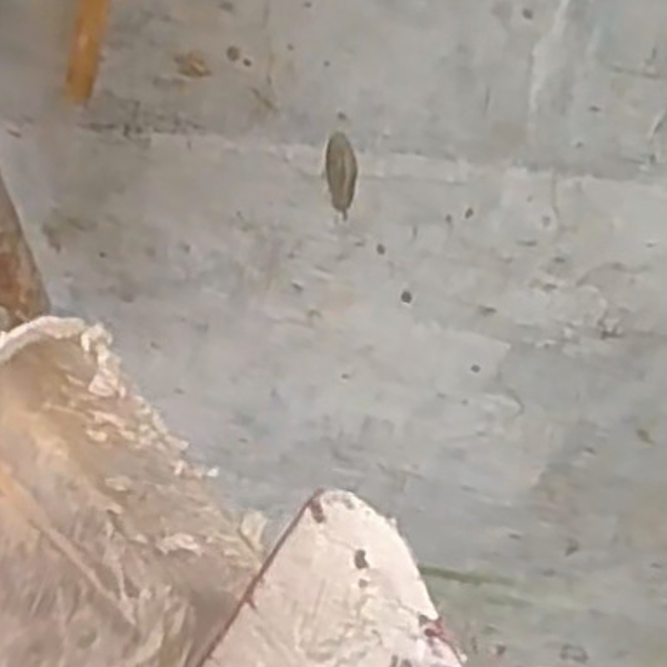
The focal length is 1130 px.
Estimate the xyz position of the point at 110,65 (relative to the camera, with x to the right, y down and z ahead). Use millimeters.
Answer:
(-78, -94, 410)

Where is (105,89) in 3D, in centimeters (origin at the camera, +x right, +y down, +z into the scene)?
(-8.3, -8.8, 42.1)

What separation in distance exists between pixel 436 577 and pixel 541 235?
0.353 metres

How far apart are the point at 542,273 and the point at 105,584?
0.794 ft

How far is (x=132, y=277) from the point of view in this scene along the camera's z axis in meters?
0.519

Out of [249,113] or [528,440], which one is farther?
[528,440]

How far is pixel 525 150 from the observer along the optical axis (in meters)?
0.415

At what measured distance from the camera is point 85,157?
45.5 centimetres

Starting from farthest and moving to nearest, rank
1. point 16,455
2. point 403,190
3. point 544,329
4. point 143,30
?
point 544,329 > point 403,190 > point 143,30 > point 16,455

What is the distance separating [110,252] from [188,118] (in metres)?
0.098

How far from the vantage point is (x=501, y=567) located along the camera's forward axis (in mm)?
719

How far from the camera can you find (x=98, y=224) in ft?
1.614

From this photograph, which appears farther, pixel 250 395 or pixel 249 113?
pixel 250 395

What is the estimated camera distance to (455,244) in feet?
1.522

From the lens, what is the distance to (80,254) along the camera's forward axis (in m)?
0.512

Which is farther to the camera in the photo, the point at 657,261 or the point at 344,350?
the point at 344,350

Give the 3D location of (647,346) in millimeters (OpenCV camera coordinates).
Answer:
(139, 6, 500)

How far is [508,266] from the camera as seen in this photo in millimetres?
470

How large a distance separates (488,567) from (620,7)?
441mm

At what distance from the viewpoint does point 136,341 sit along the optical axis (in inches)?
22.19

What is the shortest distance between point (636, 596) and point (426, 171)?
40.4 centimetres

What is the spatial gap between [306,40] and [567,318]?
0.177 m

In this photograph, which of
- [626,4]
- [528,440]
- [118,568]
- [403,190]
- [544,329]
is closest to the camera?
[118,568]
